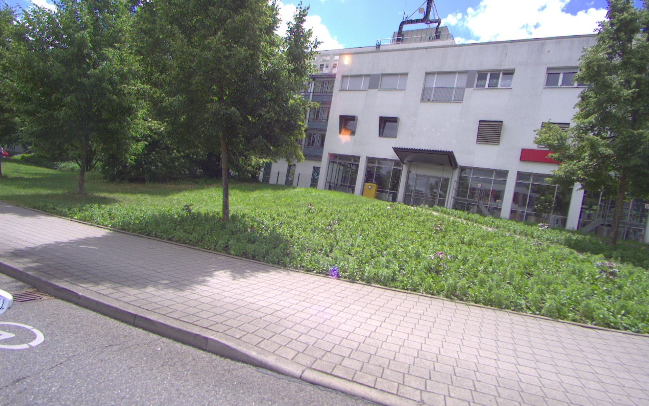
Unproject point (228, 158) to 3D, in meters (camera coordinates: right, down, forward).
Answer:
(-3.23, -1.71, 11.03)

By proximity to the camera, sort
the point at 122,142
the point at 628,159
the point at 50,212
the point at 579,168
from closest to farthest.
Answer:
1. the point at 50,212
2. the point at 628,159
3. the point at 579,168
4. the point at 122,142

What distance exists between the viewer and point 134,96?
862 cm

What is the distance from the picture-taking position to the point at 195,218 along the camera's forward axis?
11.1 meters

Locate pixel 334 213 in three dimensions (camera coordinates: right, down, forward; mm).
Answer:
(339, 69, 13094)

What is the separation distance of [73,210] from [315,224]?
7.49m

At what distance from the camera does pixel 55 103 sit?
12.4 meters

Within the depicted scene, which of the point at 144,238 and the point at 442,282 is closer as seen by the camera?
the point at 442,282

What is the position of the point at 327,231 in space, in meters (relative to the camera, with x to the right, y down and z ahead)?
(0.04, 0.53, 9.65)

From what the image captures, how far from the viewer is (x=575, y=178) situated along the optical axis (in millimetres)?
12393

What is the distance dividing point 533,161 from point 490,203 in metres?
3.99

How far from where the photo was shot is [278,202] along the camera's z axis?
53.5 ft

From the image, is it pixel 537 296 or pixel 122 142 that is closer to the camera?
pixel 537 296

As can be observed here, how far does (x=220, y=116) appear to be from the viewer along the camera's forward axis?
862 cm

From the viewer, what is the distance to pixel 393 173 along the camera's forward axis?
34312 mm

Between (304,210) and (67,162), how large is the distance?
40.7 m

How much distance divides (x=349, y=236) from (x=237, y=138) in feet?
14.8

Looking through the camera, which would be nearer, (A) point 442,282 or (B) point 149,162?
(A) point 442,282

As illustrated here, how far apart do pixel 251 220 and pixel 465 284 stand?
6745 mm

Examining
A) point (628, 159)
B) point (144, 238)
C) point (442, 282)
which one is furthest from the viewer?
point (628, 159)

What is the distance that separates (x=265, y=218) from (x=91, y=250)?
5457 mm

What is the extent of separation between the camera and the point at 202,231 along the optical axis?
8.67 meters

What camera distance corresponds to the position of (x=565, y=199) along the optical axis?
2699 centimetres
